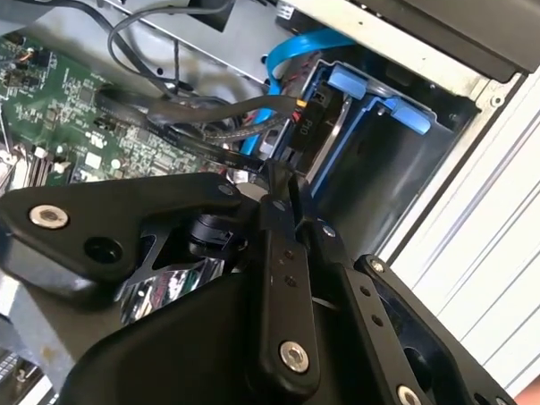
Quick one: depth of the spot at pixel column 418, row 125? Roughly 5.8 in from the viewpoint.
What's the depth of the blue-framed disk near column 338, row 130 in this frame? Somewhere near 6.6 in.
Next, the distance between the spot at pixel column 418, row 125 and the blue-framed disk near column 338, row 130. It comes to 1.4 in.
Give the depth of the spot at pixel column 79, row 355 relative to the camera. 2.4 in from the camera.
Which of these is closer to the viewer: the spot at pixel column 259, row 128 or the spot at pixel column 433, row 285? the spot at pixel column 259, row 128
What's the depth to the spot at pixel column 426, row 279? Around 14.0 in.
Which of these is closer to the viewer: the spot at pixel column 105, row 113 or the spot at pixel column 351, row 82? The closer one is the spot at pixel column 351, row 82.
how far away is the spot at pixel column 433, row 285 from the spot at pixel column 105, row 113 Roughly 13.9 in in a straight line.
